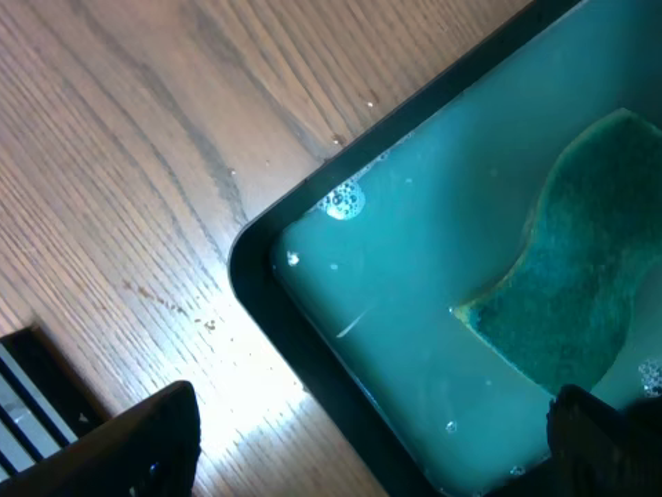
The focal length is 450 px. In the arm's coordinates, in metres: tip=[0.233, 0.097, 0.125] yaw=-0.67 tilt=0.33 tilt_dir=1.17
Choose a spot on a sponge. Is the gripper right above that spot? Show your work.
Sponge: pixel (607, 256)
Spot straight below the gripper: (396, 282)
Error right in the picture ~ 0.091 m
Error up in the picture ~ 0.019 m
Picture right, in the arm's axes = (cos(yaw), sin(yaw)) = (cos(-0.67), sin(-0.67)) = (0.784, -0.621)
Picture up, in the arm's axes = (-sin(yaw), cos(yaw)) = (0.621, 0.784)
Move = error right * picture right + error up * picture up = 0.091 * (0.784, -0.621) + 0.019 * (0.621, 0.784) = (0.083, -0.042) m
Target = tip + move = (0.233, 0.097) + (0.083, -0.042) = (0.316, 0.055) m
Length of the move = sqrt(0.083**2 + (-0.042)**2) = 0.093 m
Lined up (within 0.02 m)? 0.093 >= 0.02, so no
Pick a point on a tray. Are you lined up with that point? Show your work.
Tray: pixel (261, 262)
Spot straight below the gripper: (396, 282)
Error right in the picture ~ -0.065 m
Error up in the picture ~ 0.010 m
Picture right, in the arm's axes = (cos(yaw), sin(yaw)) = (cos(-0.67), sin(-0.67)) = (0.784, -0.621)
Picture up, in the arm's axes = (-sin(yaw), cos(yaw)) = (0.621, 0.784)
Move = error right * picture right + error up * picture up = -0.065 * (0.784, -0.621) + 0.010 * (0.621, 0.784) = (-0.045, 0.048) m
Target = tip + move = (0.233, 0.097) + (-0.045, 0.048) = (0.188, 0.145) m
Length of the move = sqrt((-0.045)**2 + 0.048**2) = 0.066 m
Lined up (within 0.02 m)? 0.066 >= 0.02, so no
